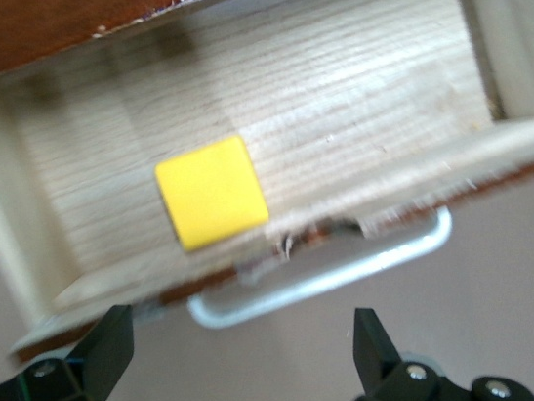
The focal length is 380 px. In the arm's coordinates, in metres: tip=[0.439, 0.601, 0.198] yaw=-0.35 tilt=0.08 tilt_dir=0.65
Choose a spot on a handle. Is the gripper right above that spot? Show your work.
Handle: at (226, 305)
Spot straight below the gripper: (248, 269)
Gap right in the image ≈ -0.014 m
Gap up in the image ≈ -0.022 m
Image right, in the arm's axes = (cos(yaw), sin(yaw)) = (cos(-0.35), sin(-0.35)) = (0.939, -0.343)
Image up, in the arm's axes = (-sin(yaw), cos(yaw)) = (0.343, 0.939)
Move = gap right × image right + gap up × image up = -0.014 × (0.939, -0.343) + (-0.022) × (0.343, 0.939) = (-0.021, -0.016) m
New position = tip + move = (0.439, 0.601) + (-0.021, -0.016) = (0.418, 0.585) m
Distance to move = √((-0.021)² + (-0.016)²) = 0.026 m
Lined up (within 0.02 m)? 0.026 ≥ 0.02, so no
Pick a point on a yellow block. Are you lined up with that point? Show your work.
Yellow block: at (209, 187)
Spot straight below the gripper: (248, 269)
Gap right in the image ≈ -0.020 m
Gap up in the image ≈ 0.054 m
Image right, in the arm's axes = (cos(yaw), sin(yaw)) = (cos(-0.35), sin(-0.35)) = (0.939, -0.343)
Image up, in the arm's axes = (-sin(yaw), cos(yaw)) = (0.343, 0.939)
Move = gap right × image right + gap up × image up = -0.020 × (0.939, -0.343) + 0.054 × (0.343, 0.939) = (0.000, 0.058) m
New position = tip + move = (0.439, 0.601) + (0.000, 0.058) = (0.439, 0.659) m
Distance to move = √(0.000² + 0.058²) = 0.058 m
Lined up (within 0.02 m)? 0.058 ≥ 0.02, so no
